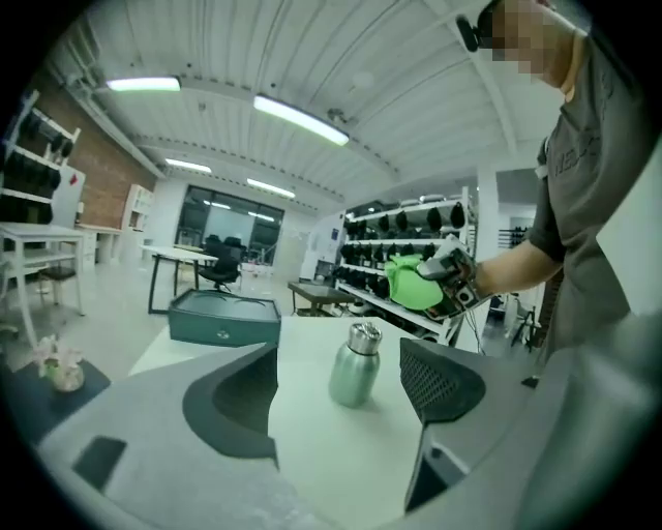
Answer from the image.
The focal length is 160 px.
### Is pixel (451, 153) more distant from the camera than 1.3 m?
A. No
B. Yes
B.

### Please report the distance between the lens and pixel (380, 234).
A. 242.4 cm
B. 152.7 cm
A.

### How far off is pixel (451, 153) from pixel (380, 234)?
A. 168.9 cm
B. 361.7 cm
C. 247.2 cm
A.

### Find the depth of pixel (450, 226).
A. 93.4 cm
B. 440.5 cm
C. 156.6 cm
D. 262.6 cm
C.

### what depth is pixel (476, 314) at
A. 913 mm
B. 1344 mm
B.

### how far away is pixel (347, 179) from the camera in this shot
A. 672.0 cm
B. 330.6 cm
B.

